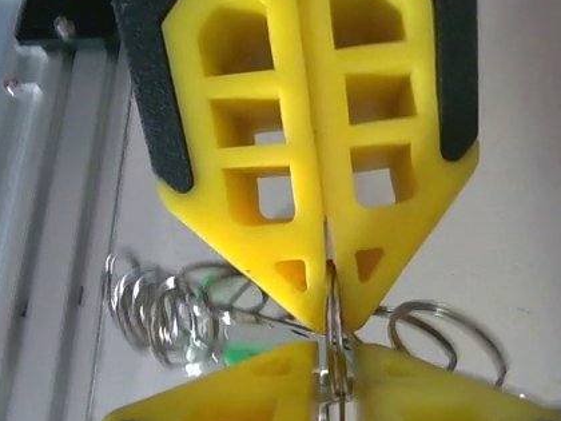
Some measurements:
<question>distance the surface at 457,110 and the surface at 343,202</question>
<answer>23 mm</answer>
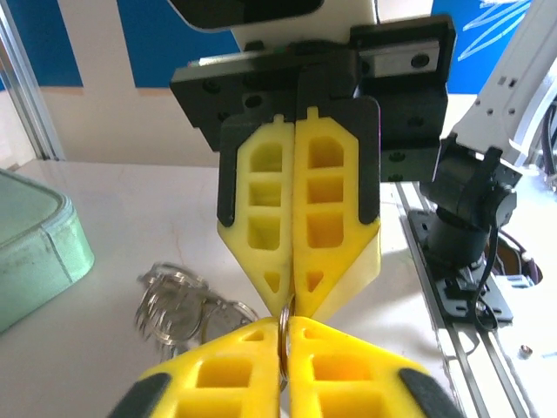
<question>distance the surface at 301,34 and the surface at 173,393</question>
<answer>117 mm</answer>
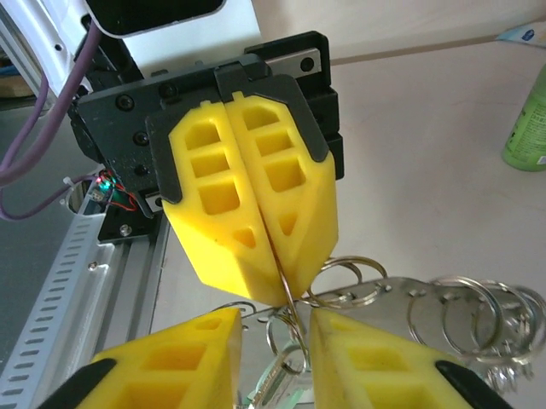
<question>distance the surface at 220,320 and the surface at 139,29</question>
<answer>100 mm</answer>
